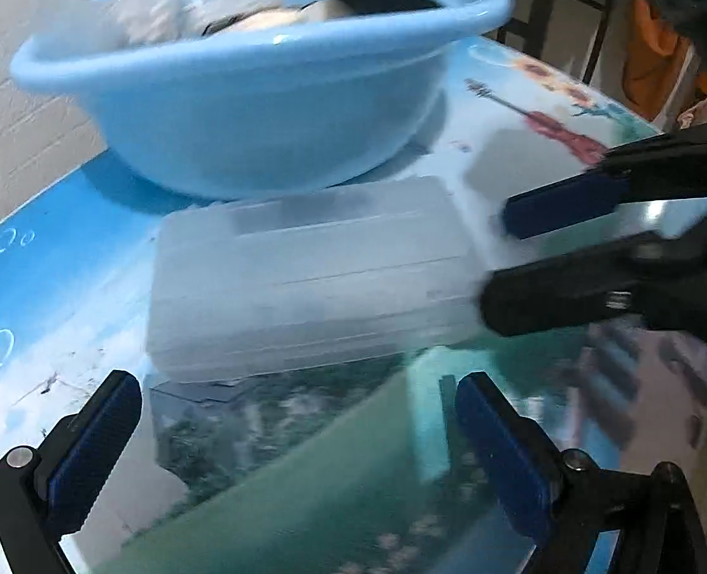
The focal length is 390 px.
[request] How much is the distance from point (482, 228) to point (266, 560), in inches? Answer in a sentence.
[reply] The Euclidean distance from point (482, 228) to point (266, 560) measures 6.3 inches.
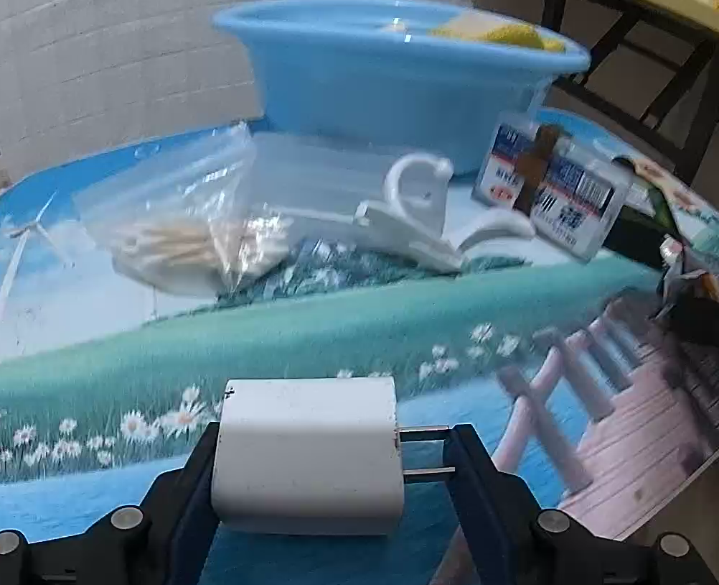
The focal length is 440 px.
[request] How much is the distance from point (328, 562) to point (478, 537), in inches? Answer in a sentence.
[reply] The Euclidean distance from point (328, 562) to point (478, 537) measures 1.8 inches.
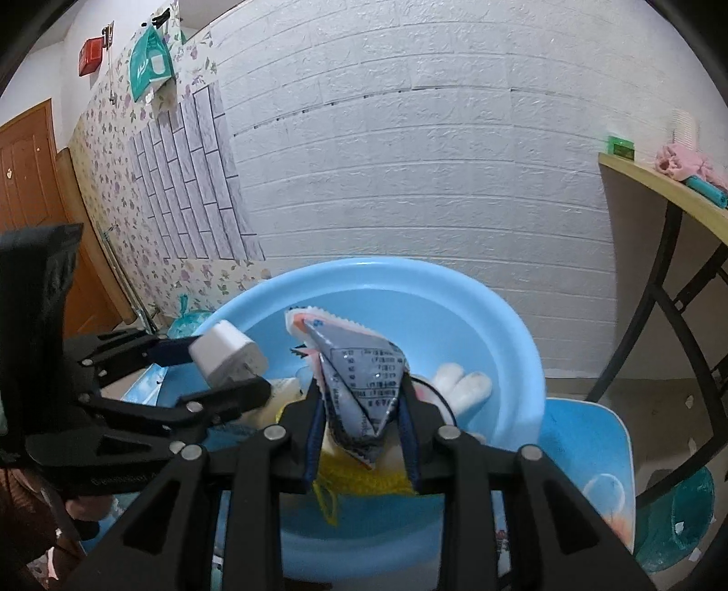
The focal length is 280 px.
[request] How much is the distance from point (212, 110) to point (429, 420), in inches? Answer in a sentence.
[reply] The Euclidean distance from point (212, 110) to point (429, 420) measures 34.4 inches.
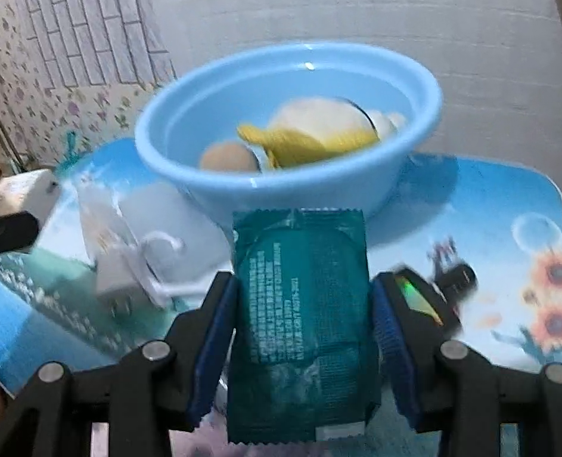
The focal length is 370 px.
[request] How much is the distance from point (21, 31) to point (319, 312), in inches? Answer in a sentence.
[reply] The Euclidean distance from point (21, 31) to point (319, 312) measures 57.3 inches.
